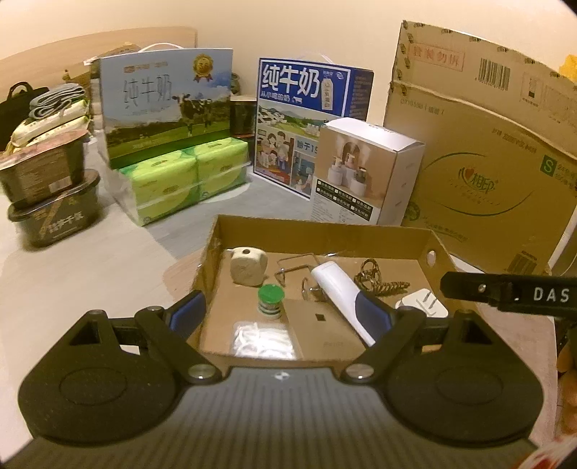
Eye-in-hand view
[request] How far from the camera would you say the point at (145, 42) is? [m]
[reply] About 1.142m
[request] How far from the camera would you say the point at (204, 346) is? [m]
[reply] About 0.265m
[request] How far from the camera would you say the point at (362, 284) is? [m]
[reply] About 0.351m
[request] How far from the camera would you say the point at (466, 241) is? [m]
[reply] About 0.408m
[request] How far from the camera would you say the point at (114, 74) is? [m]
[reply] About 0.314m
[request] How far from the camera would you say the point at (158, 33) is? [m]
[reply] About 1.176m
